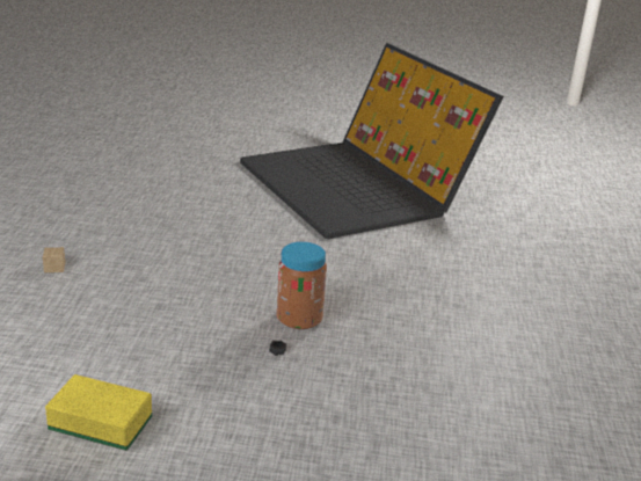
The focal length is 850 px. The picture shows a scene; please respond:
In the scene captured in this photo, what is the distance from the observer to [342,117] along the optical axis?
186.7 centimetres

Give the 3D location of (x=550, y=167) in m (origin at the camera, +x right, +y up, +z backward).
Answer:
(0.442, 0.141, -1.678)

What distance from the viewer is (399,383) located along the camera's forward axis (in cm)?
103.0

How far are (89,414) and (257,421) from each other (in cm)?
18.5

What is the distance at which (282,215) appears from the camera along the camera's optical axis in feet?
4.66

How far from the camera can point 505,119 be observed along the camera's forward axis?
191.4 cm

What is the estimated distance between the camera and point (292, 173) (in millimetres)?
1547

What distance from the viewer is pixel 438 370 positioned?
1.06 metres

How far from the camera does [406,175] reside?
1.53 m

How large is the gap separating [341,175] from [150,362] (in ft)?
2.07

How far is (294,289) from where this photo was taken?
1.08 metres

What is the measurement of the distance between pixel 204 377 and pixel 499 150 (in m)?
0.95

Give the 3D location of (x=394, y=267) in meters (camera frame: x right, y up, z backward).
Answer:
(0.111, -0.040, -1.285)

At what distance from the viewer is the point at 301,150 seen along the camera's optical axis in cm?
165.1

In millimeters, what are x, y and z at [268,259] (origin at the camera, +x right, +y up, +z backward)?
(-78, -28, -1281)
